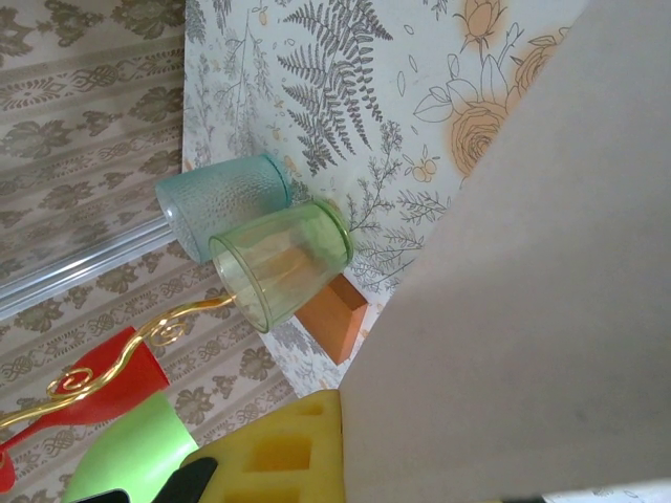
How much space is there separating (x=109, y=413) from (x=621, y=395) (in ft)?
1.54

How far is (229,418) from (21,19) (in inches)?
25.94

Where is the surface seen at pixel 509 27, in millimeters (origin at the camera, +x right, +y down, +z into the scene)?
(66, -87, 158)

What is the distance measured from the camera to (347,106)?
0.26 m

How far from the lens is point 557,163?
6.1 cm

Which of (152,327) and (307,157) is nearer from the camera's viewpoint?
(307,157)

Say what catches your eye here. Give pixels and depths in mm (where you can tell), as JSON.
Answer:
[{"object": "clear green tumbler", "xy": [284, 261]}, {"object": "teal tumbler", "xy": [220, 215], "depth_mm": 326}, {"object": "sheet", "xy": [524, 293], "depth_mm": 58}, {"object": "orange-brown block", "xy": [330, 314], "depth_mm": 385}]

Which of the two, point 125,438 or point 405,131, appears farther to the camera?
point 125,438

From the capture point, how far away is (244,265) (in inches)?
10.76

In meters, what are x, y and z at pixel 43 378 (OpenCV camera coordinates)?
(-0.494, 0.214, 0.677)

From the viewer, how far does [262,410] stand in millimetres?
777

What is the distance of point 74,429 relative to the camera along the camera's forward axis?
0.67 meters

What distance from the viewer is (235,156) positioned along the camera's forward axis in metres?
0.44

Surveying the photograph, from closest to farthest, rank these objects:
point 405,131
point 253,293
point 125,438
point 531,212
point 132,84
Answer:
point 531,212, point 405,131, point 253,293, point 125,438, point 132,84

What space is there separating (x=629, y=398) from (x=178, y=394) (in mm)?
805

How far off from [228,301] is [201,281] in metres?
0.45

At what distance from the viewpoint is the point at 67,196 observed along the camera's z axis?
1.833 ft

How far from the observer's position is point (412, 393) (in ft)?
0.23
